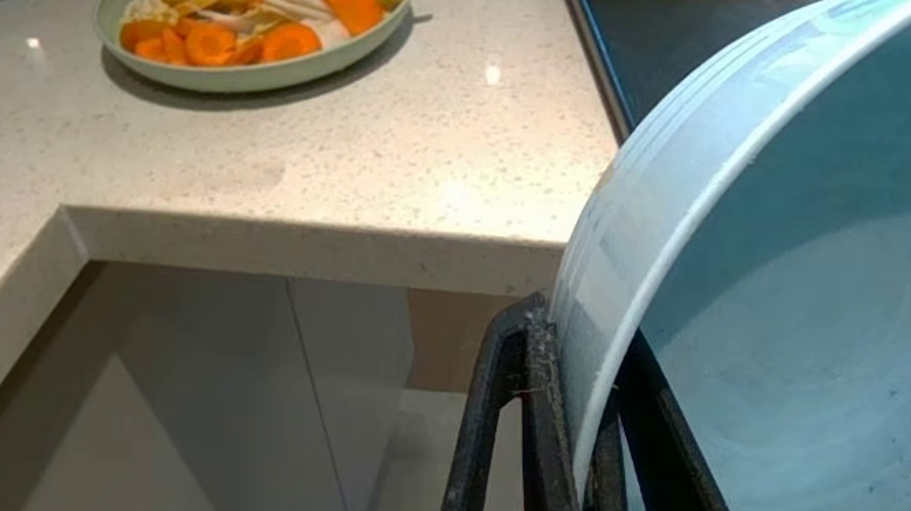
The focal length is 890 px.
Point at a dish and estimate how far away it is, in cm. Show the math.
Position in the image: (260, 8)
Edges: (96, 19), (408, 1)
Size in the image = √((408 − 96)² + (19 − 1)²) = 313 px
Real size ≈ 18.6 cm
Distance = focal length × real size / size in the image = 890 × 18.6 / 313 = 52.9 cm
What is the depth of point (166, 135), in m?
0.487
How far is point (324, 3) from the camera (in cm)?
52.8
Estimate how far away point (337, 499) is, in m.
1.011
